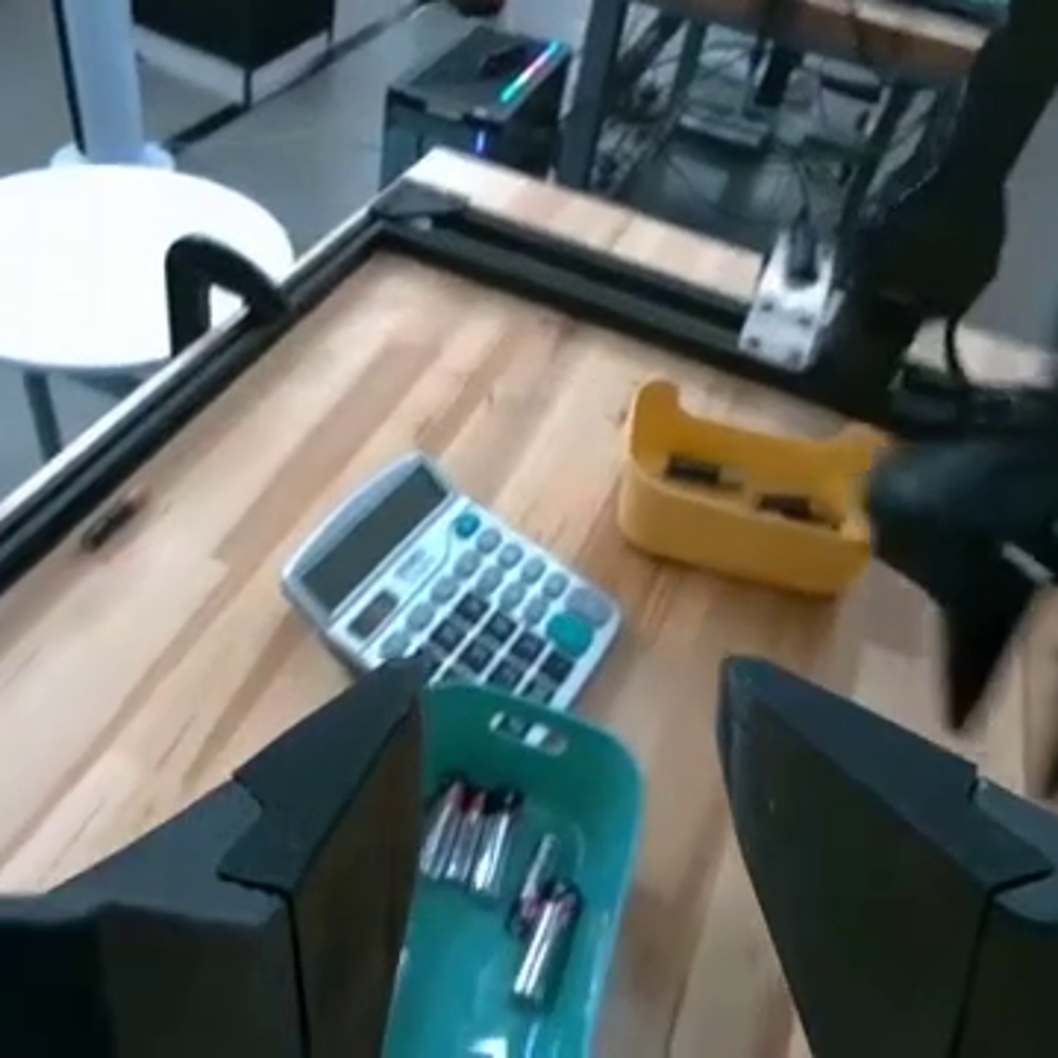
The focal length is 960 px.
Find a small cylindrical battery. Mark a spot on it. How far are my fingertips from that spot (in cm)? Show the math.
Where the fingertips would meet: pixel (589, 704), depth ~ 11.0 cm
Small cylindrical battery: pixel (542, 959), depth ~ 37.2 cm
Forward = object depth - fingertip depth = 37.2 - 11.0 = 26.2 cm
Right of the fingertips ~ 0.6 cm
Down from the fingertips ~ 14.6 cm
Distance = sqrt(forward**2 + right**2 + down**2) = sqrt(26.2**2 + 0.6**2 + 14.6**2) = 30.0 cm
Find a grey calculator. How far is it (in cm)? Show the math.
Location: (418, 577)
Edge pixels: (329, 517), (572, 702)
Apparent size = sqrt((572 - 329)**2 + (702 - 517)**2) = 305 px
True size ~ 15.0 cm
Depth = focal length * true size / apparent size = 960 * 15.0 / 305 = 47.2 cm
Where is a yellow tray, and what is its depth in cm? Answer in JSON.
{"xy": [692, 524], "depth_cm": 52.2}
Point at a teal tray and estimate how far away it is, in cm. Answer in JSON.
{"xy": [574, 777], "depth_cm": 40.5}
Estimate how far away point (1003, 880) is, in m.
0.06
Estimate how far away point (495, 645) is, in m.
0.47
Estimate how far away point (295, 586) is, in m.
0.45
